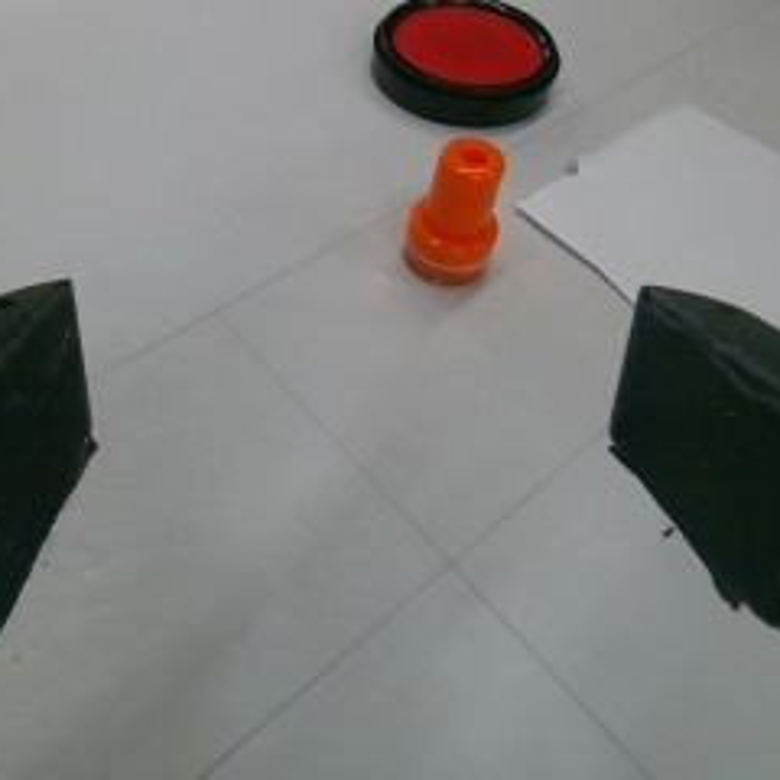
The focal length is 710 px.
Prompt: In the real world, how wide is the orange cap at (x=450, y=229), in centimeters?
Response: 2.1 centimeters

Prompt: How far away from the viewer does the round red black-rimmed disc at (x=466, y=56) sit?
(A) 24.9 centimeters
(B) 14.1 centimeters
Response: A

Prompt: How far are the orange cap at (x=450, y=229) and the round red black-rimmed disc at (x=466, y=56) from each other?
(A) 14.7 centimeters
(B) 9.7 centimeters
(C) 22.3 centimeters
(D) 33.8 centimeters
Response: B

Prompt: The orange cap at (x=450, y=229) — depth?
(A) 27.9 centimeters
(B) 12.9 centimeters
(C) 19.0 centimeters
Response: C

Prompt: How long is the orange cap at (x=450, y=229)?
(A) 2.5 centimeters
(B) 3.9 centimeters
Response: B

